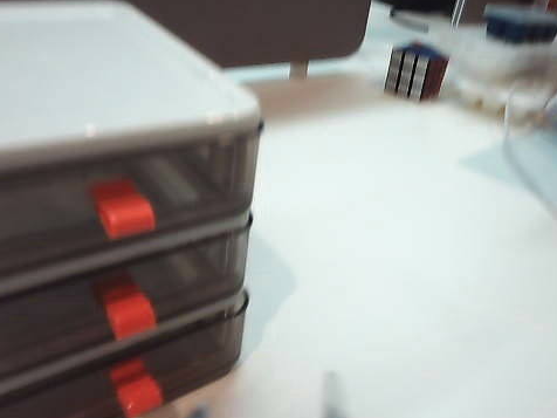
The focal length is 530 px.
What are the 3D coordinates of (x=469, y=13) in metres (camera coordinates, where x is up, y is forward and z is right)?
(0.323, 0.861, 0.315)

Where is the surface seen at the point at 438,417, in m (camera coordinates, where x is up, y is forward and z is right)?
(-0.114, 0.286, 0.088)

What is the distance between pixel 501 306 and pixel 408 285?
6.7 centimetres

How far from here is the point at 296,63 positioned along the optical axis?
702 mm

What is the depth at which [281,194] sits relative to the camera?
1.542 ft

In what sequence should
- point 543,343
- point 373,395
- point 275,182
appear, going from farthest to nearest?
point 275,182 → point 543,343 → point 373,395

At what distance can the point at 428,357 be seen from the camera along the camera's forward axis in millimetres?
322

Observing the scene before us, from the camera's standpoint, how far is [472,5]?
0.854 meters

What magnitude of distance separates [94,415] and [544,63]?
0.706 meters

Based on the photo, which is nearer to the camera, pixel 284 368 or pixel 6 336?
pixel 6 336

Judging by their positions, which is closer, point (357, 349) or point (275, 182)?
point (357, 349)

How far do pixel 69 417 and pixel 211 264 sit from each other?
0.093m

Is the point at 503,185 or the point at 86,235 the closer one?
the point at 86,235

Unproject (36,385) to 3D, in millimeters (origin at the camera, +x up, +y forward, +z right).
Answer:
(-74, 231, -101)

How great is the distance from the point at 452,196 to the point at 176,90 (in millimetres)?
340

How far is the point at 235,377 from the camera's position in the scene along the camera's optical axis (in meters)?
0.300

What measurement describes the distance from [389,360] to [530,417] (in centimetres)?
8.4

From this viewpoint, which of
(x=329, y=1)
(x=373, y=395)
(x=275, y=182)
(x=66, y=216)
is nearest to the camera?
(x=66, y=216)

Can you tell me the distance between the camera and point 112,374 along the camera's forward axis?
252 mm

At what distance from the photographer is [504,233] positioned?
1.481ft

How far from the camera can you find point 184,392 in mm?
286

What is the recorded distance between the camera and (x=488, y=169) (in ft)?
1.824

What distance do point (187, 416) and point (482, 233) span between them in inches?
11.55
